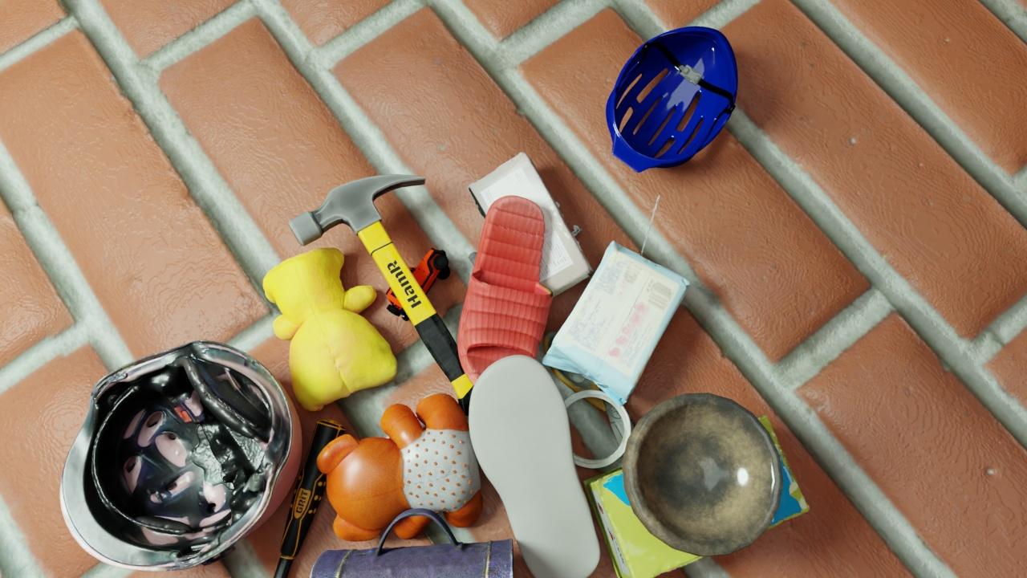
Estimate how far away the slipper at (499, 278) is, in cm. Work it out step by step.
Edges: (518, 196), (474, 382)
True size across the line of sight ≈ 22.5 cm
Apparent size = √((518 − 474)² + (382 − 196)²) = 191 px
Focal length ≈ 740 px
Distance = focal length × true size ÷ apparent size = 740 × 22.5 ÷ 191 = 87.2 cm
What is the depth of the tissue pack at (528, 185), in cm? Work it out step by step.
Edges: (494, 169), (571, 287)
True size across the line of sight ≈ 18.2 cm
Apparent size = √((571 − 494)² + (287 − 169)²) = 141 px
Distance = focal length × true size ÷ apparent size = 740 × 18.2 ÷ 141 = 95.5 cm
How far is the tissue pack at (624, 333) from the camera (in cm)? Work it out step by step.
Edges: (650, 260), (586, 378)
True size across the line of sight ≈ 16.2 cm
Apparent size = √((650 − 586)² + (378 − 260)²) = 134 px
Distance = focal length × true size ÷ apparent size = 740 × 16.2 ÷ 134 = 89.5 cm
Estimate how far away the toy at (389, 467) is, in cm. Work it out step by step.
Edges: (326, 492), (475, 455)
True size across the line of sight ≈ 17.5 cm
Apparent size = √((475 − 326)² + (492 − 455)²) = 154 px
Distance = focal length × true size ÷ apparent size = 740 × 17.5 ÷ 154 = 84.1 cm
